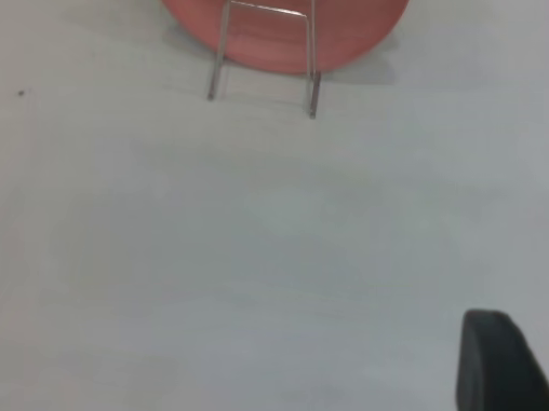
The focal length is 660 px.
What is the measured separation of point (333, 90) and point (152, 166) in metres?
0.165

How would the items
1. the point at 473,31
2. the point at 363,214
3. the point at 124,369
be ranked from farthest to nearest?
the point at 473,31 > the point at 363,214 > the point at 124,369

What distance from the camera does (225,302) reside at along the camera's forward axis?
454mm

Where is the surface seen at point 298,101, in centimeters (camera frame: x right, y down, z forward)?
(2.0, -8.7, 54.5)

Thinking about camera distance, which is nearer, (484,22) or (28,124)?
(28,124)

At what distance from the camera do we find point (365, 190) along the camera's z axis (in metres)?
0.505

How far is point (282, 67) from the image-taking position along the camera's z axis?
1.815ft

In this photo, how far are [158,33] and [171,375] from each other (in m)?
0.299

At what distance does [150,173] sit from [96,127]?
0.061 metres

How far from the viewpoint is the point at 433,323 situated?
454mm

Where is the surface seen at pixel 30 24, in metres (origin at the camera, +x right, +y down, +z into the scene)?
(-0.208, -0.156, 0.571)

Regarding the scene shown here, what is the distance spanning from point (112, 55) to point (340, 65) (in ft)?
0.630

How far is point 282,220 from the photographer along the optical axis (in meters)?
0.488

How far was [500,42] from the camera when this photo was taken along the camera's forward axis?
591 millimetres

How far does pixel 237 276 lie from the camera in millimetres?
464

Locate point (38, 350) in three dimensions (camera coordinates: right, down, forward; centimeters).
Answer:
(-15.1, 9.3, 43.2)

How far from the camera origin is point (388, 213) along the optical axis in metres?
0.496

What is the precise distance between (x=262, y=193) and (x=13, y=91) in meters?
0.218

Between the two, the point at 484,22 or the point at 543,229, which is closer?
the point at 543,229

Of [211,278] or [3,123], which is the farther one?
[3,123]

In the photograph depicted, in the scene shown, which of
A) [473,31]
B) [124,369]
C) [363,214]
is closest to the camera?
[124,369]

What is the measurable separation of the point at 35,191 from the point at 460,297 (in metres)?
0.317

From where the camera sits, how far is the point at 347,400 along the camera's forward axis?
42.5 centimetres
